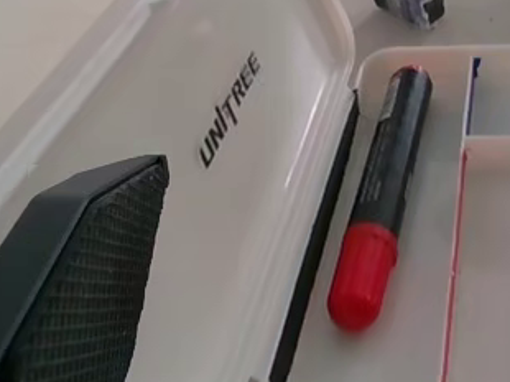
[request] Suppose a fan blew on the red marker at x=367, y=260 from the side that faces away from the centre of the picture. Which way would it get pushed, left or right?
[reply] left
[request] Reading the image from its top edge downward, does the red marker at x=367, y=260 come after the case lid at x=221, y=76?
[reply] yes
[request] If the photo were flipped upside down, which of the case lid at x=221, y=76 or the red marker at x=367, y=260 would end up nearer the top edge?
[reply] the red marker
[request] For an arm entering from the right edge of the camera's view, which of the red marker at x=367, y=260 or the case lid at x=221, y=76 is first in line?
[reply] the red marker
